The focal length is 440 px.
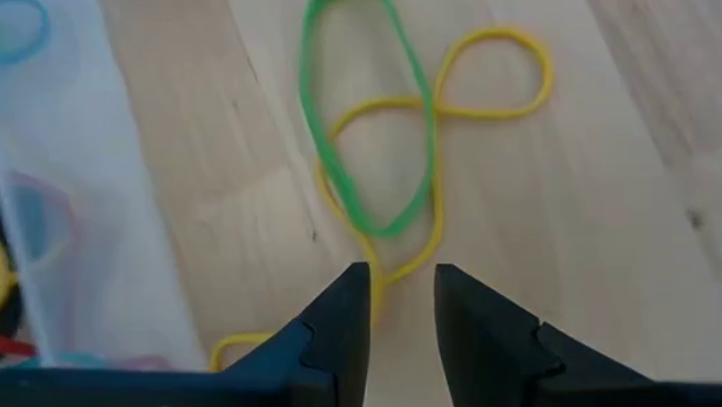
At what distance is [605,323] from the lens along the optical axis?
117 mm

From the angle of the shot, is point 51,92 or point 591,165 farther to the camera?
point 51,92

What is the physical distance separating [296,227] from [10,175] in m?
0.095

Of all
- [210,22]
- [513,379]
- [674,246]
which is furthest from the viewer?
[210,22]

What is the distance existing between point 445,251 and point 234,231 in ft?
0.204

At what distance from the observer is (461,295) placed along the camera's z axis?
8.6 centimetres

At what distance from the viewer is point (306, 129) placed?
131 mm

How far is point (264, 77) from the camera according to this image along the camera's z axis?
0.438 feet

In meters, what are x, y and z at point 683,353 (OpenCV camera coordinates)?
(0.082, 0.038, 0.114)

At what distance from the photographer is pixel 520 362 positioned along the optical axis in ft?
0.202

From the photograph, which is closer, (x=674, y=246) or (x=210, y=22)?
(x=674, y=246)

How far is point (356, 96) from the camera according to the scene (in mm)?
129

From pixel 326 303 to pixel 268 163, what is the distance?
0.207ft

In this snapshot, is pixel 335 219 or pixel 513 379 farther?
pixel 335 219

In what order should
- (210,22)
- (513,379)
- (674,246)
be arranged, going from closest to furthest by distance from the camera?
(513,379), (674,246), (210,22)

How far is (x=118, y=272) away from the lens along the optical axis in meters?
0.135

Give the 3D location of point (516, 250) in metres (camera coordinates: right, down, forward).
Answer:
(0.042, 0.013, 0.121)

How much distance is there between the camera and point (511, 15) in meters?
0.125

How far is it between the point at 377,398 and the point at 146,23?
13.5 cm

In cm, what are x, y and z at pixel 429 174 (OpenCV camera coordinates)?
(1.9, -0.8, 12.4)

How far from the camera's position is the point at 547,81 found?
4.78 inches

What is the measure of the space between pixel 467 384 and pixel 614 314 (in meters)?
0.058
